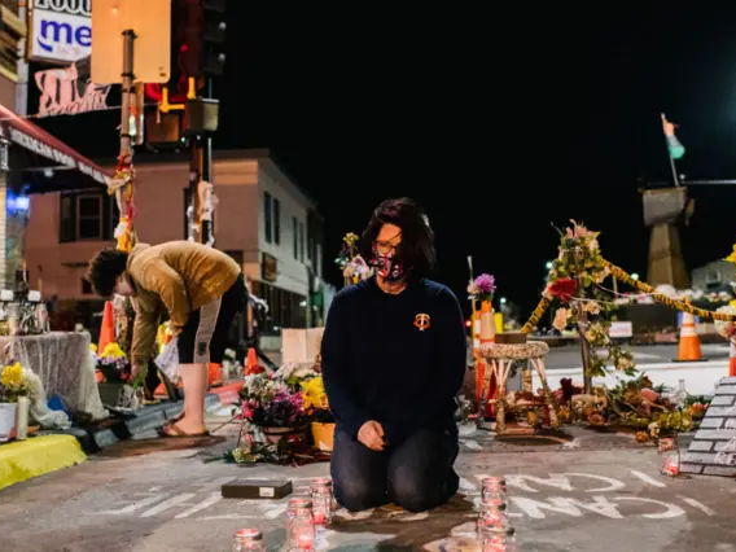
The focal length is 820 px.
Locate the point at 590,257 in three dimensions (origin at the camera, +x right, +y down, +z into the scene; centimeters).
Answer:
(229, -19, 845)

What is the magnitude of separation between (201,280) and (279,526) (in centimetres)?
365

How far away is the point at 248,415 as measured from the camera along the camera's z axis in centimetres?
622

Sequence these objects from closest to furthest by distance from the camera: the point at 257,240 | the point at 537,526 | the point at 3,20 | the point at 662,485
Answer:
1. the point at 537,526
2. the point at 662,485
3. the point at 3,20
4. the point at 257,240

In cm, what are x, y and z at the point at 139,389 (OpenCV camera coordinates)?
(-254, 126, 908)

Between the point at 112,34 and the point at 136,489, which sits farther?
the point at 112,34

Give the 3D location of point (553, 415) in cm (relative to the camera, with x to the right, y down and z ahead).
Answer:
(171, 128, 753)

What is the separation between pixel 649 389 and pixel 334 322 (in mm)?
4883

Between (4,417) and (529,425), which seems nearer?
(4,417)

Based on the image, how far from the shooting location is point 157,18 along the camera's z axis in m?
8.25

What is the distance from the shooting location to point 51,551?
3.52 metres

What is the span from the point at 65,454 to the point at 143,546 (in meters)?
2.81

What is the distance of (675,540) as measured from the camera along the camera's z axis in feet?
11.3

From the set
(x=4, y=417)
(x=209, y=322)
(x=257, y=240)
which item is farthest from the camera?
(x=257, y=240)

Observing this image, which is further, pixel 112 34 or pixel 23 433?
pixel 112 34

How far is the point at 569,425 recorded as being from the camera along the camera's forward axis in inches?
314

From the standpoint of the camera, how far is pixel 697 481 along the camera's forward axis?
4797 millimetres

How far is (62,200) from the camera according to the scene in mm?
29149

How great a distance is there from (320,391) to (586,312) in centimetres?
333

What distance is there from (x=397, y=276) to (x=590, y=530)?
1502 mm

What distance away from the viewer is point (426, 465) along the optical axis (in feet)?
13.0

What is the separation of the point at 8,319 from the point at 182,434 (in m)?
1.81

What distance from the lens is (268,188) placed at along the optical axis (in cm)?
3263
